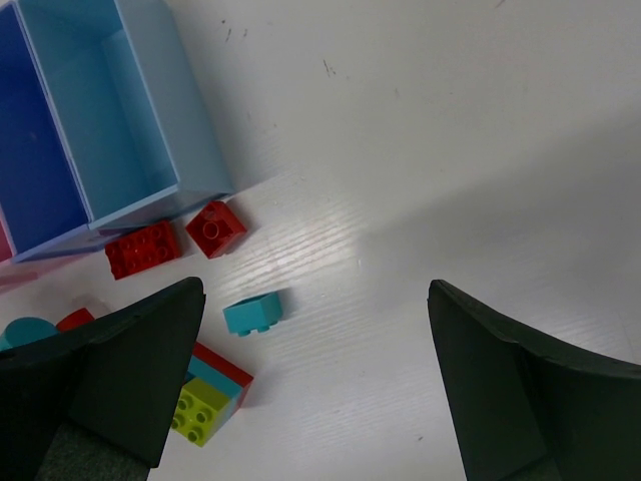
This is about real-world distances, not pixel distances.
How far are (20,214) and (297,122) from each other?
22.0cm

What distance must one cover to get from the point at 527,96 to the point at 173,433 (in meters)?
0.38

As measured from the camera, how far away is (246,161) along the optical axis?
1.004 feet

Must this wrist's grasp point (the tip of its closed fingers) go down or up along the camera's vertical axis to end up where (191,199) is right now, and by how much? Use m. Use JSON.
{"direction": "up", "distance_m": 0.046}

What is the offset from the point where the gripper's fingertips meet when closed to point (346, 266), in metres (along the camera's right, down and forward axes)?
(0.018, 0.002, 0.143)

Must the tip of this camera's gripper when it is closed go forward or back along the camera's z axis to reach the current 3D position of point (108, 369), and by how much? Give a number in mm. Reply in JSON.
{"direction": "back", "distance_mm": 62}

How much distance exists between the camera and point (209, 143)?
298 millimetres

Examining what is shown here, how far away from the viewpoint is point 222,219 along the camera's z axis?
0.30 m

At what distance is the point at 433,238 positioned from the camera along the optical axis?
275 millimetres

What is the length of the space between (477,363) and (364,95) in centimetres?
22.5

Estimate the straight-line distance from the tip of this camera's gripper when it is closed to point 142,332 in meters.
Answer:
0.06

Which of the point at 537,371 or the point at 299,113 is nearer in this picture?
the point at 537,371

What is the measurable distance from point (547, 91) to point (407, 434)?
0.26 metres

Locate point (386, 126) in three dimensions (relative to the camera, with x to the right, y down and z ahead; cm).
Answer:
(4.0, -7.9, 27.8)

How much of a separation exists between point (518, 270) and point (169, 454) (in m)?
0.33

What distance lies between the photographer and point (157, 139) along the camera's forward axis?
1.056 feet

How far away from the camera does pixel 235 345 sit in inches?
12.56

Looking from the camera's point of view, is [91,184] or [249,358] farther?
[249,358]

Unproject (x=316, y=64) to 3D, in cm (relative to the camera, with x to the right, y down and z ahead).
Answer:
(-0.9, -12.7, 28.7)

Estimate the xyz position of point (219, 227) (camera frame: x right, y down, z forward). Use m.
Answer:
(-0.082, -0.007, 0.294)

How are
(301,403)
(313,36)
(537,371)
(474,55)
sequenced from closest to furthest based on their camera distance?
1. (537,371)
2. (474,55)
3. (313,36)
4. (301,403)

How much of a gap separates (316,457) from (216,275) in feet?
0.54

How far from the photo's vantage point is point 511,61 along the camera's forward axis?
0.838ft

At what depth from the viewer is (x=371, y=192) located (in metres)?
0.28

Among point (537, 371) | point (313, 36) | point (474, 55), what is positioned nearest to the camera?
point (537, 371)

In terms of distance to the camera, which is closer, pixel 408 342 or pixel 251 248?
pixel 408 342

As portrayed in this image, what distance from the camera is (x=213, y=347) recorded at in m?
0.32
